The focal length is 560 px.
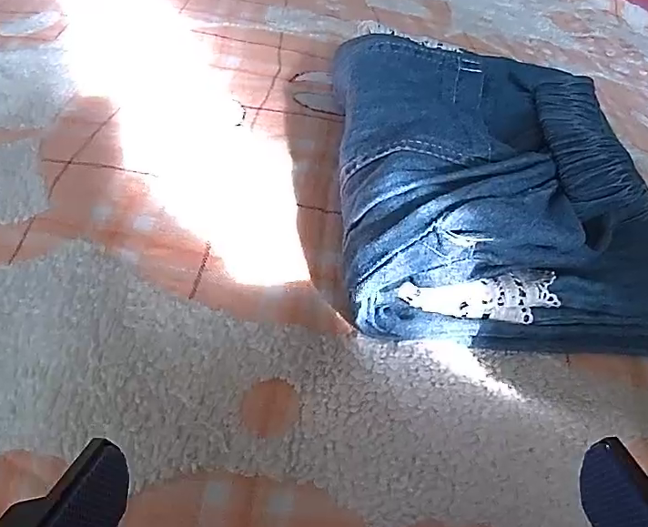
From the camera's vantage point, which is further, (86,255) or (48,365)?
(86,255)

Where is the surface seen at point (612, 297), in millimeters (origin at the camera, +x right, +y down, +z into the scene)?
(118, 13, 207)

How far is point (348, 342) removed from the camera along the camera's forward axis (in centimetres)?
20.0

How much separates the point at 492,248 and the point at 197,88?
19.9cm

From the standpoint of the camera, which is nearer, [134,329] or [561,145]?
[134,329]

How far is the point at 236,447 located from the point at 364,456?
0.134 ft

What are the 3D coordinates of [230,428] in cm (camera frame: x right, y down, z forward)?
(-3.0, 5.2, 17.0)

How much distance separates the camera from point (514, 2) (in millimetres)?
568

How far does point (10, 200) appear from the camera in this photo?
21.7cm

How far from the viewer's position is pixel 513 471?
0.175 m

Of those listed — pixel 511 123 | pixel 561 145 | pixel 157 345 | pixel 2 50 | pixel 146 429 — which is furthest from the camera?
pixel 2 50

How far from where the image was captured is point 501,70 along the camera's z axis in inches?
11.08

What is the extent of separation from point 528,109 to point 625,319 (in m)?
0.117

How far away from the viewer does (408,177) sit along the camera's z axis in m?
0.200

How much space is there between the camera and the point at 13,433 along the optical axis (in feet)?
0.504

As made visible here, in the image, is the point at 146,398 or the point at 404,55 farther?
the point at 404,55

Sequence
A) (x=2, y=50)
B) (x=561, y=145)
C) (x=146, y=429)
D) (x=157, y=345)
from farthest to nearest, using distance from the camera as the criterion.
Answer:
1. (x=2, y=50)
2. (x=561, y=145)
3. (x=157, y=345)
4. (x=146, y=429)

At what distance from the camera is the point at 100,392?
6.65 inches

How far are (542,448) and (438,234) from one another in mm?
86

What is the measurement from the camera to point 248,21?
1.249 ft

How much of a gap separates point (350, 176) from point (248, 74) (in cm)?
14.4

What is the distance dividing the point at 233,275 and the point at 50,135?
132 mm

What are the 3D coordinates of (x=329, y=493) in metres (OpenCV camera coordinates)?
(0.001, 0.071, 0.163)
